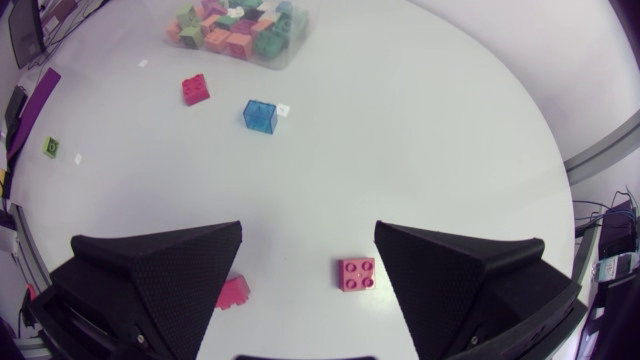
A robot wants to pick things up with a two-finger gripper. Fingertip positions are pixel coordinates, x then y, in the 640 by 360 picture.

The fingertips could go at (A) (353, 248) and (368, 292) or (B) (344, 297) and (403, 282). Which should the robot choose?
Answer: A

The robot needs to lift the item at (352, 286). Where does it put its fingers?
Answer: [[328, 274], [379, 271]]

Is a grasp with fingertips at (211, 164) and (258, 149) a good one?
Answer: No

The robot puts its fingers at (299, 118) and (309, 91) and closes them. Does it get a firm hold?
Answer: No

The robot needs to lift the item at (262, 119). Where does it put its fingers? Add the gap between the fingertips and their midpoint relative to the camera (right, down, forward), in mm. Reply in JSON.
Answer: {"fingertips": [[231, 139], [291, 105]], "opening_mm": 80, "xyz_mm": [-55, -53, 250]}

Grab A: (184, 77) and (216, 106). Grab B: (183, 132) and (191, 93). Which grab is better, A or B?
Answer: A

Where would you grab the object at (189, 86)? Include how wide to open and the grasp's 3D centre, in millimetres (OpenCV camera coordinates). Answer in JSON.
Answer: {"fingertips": [[179, 99], [215, 84]], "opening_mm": 53, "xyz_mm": [-150, -101, 261]}

